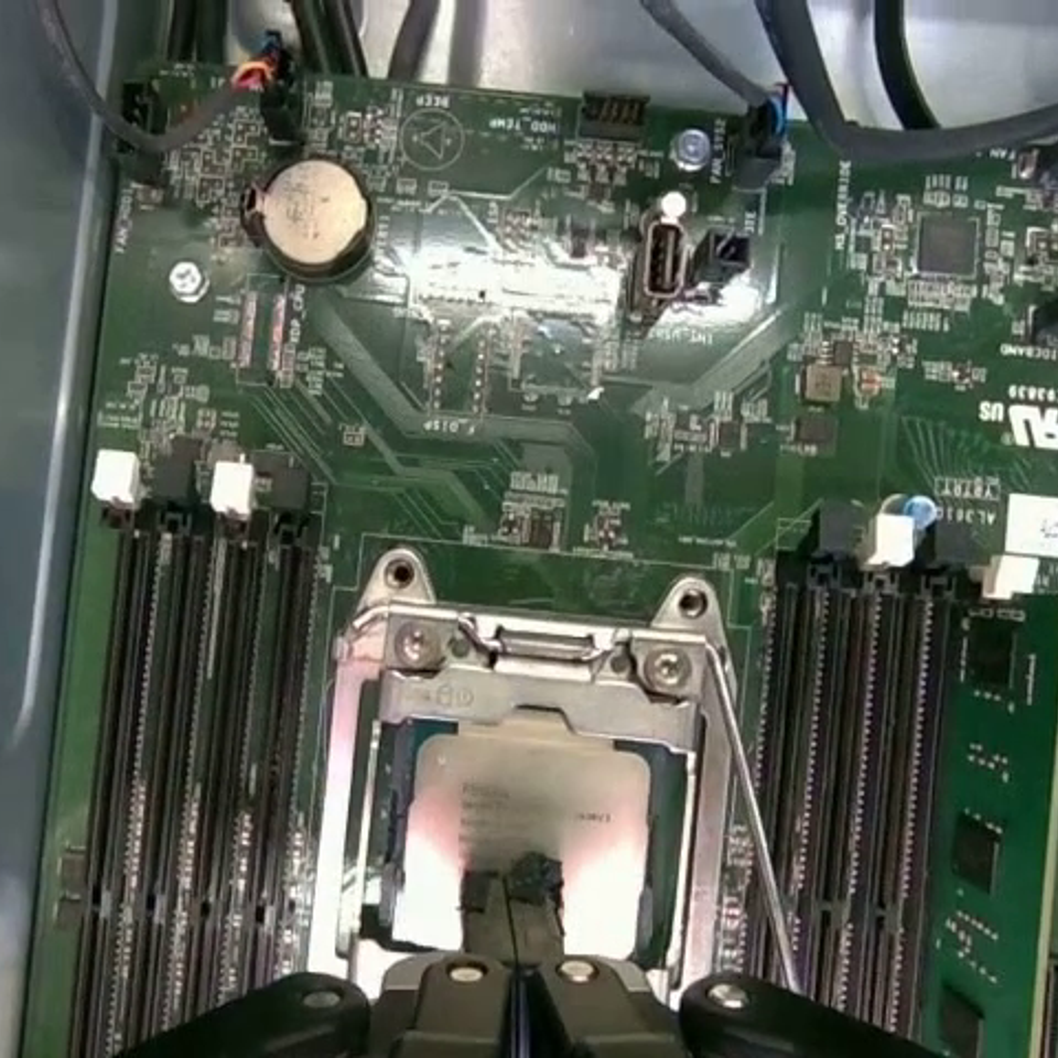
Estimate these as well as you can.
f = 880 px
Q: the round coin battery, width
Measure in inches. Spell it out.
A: one inch
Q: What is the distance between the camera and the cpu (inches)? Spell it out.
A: six inches
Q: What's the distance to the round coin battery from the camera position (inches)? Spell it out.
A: six inches
